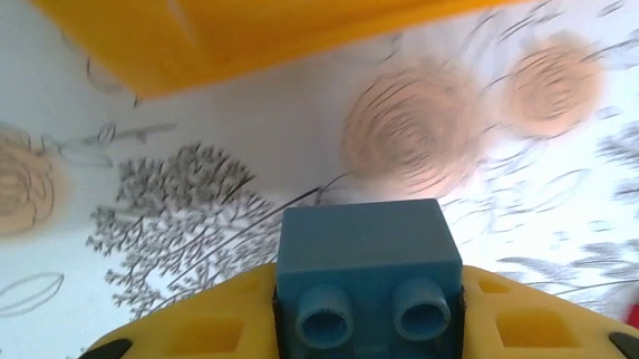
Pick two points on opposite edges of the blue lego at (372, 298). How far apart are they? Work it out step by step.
Real size ≈ 3.4 cm
Opposite edges: (276, 298), (462, 298)
Size in pixels = 462 - 276 = 186 px
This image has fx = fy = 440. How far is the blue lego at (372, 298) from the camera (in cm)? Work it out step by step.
Distance from the camera = focal length × real size / size in pixels = 440 × 3.4 / 186 = 8.0 cm
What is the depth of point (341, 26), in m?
0.078
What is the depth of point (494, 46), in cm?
11.7
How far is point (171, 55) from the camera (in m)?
0.070
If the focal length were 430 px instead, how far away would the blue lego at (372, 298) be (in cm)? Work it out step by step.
Distance from the camera = focal length × real size / size in pixels = 430 × 3.4 / 186 = 7.9 cm
